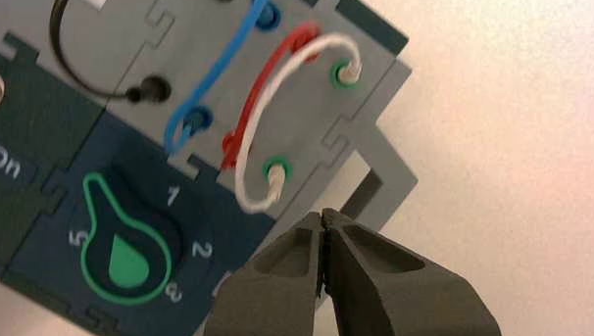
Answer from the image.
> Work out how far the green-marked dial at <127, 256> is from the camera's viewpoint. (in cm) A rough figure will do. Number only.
21
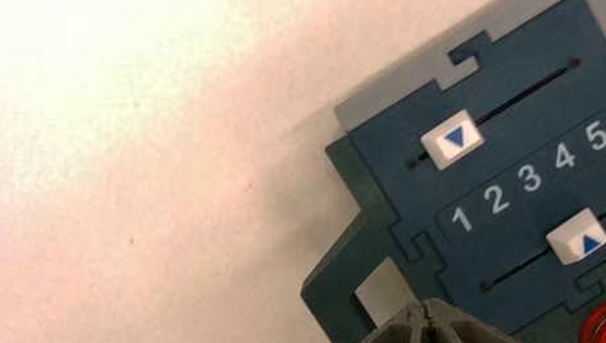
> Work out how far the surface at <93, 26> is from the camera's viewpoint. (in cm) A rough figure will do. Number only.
30
